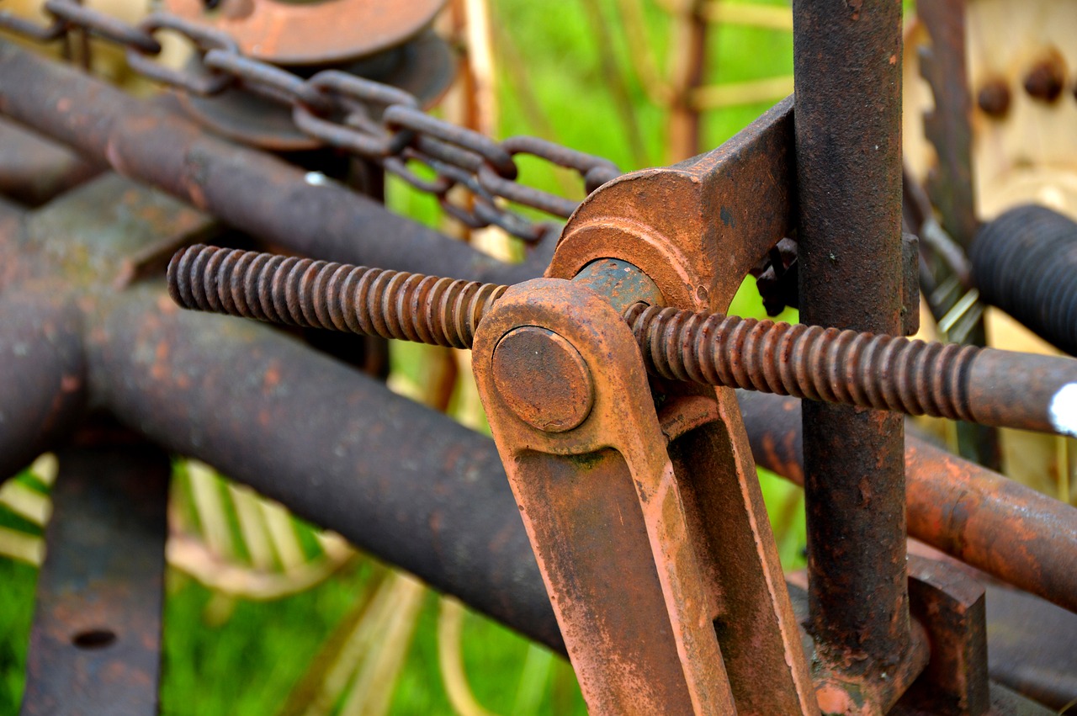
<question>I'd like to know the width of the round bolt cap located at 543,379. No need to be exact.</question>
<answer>4 cm.</answer>
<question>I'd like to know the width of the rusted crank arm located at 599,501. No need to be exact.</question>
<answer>5 cm.</answer>
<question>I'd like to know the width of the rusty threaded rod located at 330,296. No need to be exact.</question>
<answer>2 cm.</answer>
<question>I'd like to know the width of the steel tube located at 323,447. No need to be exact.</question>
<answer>7 cm.</answer>
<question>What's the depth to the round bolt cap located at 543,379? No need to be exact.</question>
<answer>59 cm.</answer>
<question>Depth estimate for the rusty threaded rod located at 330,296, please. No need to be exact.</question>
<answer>64 cm.</answer>
